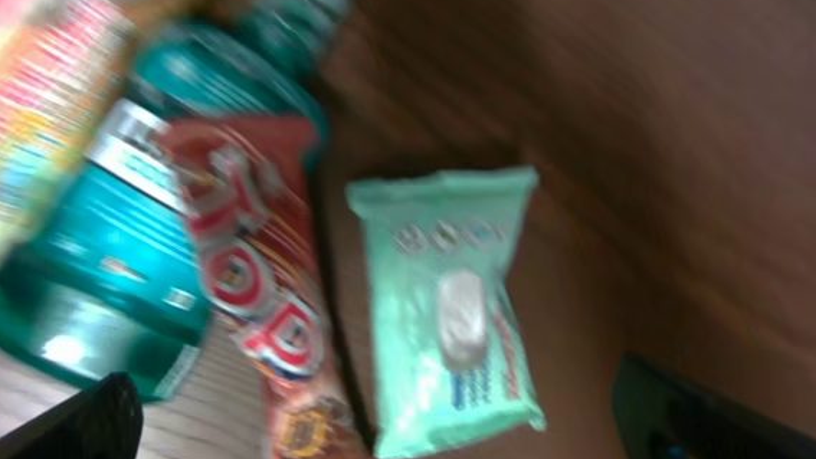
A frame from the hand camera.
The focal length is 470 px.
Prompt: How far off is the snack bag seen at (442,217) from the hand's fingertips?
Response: 0.123 m from the fingertips.

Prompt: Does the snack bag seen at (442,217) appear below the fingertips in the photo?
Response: No.

